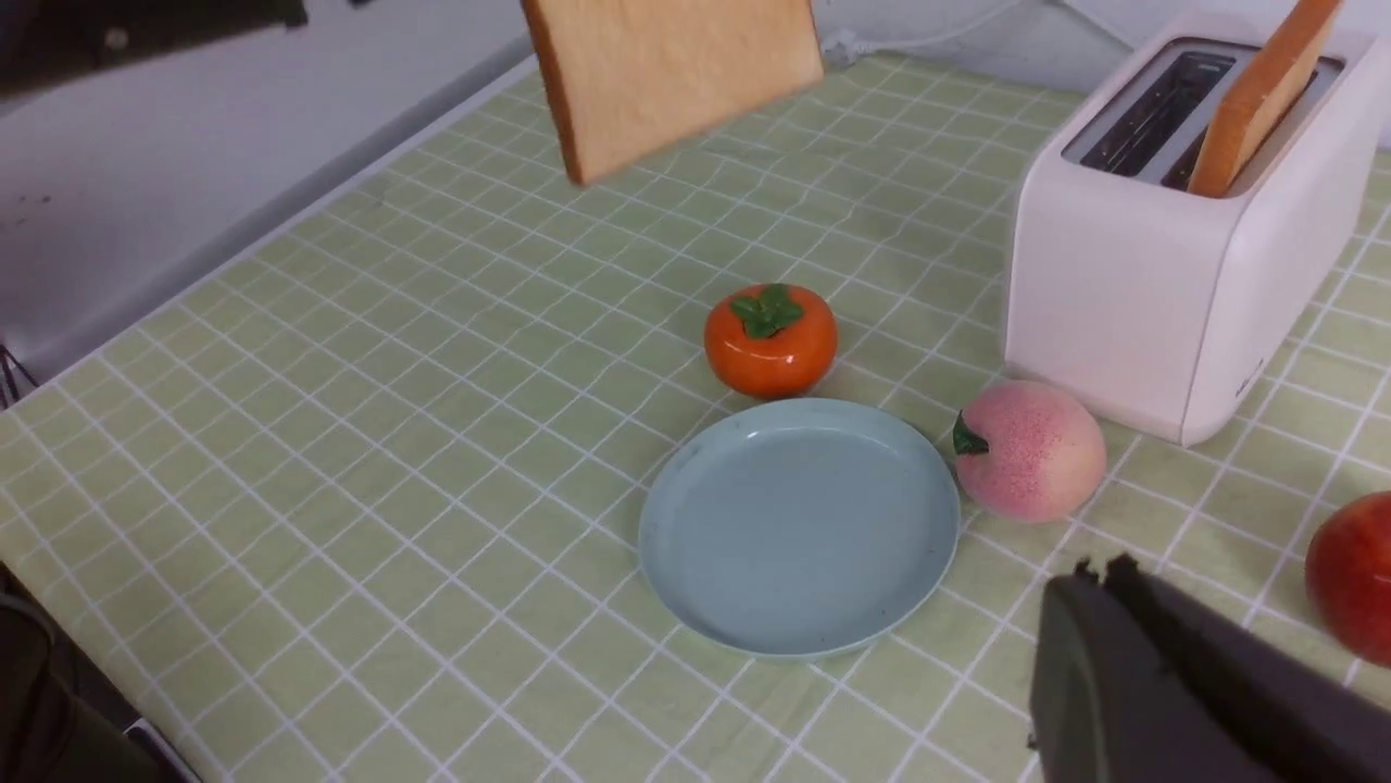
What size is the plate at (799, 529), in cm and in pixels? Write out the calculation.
Actual size ≈ 18.7 cm
Opposite edges: (639, 528), (959, 528)
Apparent size = 959 - 639 = 320 px
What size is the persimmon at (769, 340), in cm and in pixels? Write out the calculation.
Actual size ≈ 8.7 cm
Opposite edges: (706, 349), (837, 332)
Apparent size = √((837 - 706)² + (349 - 332)²) = 132 px
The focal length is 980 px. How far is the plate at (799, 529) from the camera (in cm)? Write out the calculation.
Distance from the camera = focal length · actual size / apparent size = 980 · 18.7 / 320 = 57.3 cm
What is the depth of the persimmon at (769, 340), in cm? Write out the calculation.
Distance from the camera = focal length · actual size / apparent size = 980 · 8.7 / 132 = 64.6 cm
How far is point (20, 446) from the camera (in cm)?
81.4
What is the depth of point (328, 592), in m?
0.630
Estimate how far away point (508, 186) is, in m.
0.966
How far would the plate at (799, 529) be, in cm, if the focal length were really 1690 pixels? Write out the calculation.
Distance from the camera = focal length · actual size / apparent size = 1690 · 18.7 / 320 = 98.8 cm
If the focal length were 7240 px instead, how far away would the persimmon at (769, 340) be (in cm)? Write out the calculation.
Distance from the camera = focal length · actual size / apparent size = 7240 · 8.7 / 132 = 477.2 cm
